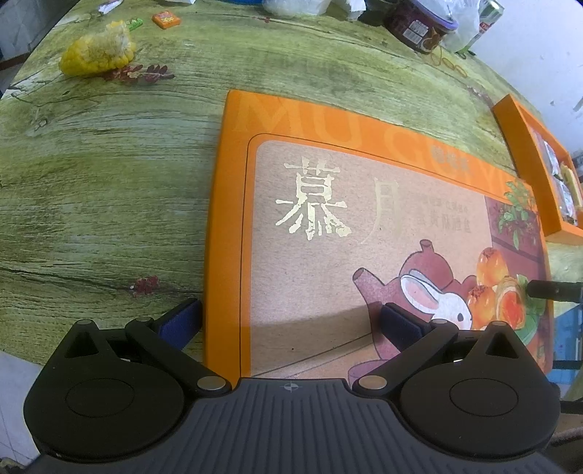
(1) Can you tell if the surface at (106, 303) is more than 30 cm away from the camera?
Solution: No
